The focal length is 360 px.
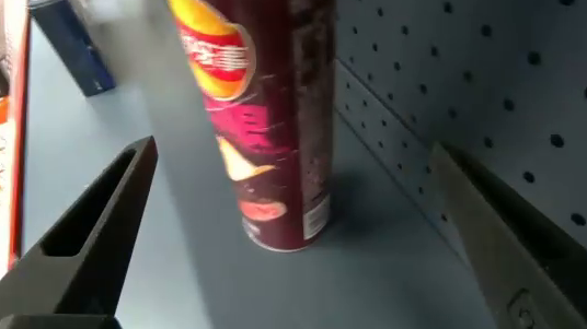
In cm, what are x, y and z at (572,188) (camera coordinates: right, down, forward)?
(11.7, 1.0, 15.7)

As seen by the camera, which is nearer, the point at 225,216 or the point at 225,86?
the point at 225,86

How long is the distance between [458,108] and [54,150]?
346 mm

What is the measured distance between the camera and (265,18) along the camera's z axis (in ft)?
0.401

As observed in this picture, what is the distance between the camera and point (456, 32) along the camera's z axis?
177 millimetres

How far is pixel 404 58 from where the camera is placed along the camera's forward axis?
0.219 m

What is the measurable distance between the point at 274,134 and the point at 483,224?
0.096 meters

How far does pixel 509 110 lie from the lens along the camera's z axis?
168 mm

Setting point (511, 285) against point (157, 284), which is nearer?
point (511, 285)

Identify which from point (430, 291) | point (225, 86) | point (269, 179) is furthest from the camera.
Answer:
point (430, 291)

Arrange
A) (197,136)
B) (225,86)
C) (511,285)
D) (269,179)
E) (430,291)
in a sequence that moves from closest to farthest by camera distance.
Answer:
(511,285)
(225,86)
(269,179)
(430,291)
(197,136)

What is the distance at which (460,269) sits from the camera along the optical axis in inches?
9.76

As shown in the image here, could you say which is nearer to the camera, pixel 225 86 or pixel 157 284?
pixel 225 86

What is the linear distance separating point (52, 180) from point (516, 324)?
1.148 ft

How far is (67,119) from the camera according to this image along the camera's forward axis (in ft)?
1.159

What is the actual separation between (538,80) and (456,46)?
0.141 feet

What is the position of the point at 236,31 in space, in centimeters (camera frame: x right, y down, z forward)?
(-2.0, -4.7, 12.5)

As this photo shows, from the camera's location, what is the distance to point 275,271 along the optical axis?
0.256 metres

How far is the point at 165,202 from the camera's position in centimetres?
29.4

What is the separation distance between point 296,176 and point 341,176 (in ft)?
0.360

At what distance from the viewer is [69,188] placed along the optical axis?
0.303 meters

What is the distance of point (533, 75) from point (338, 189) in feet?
0.537

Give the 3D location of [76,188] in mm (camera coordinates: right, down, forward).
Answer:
(-192, 21, 303)
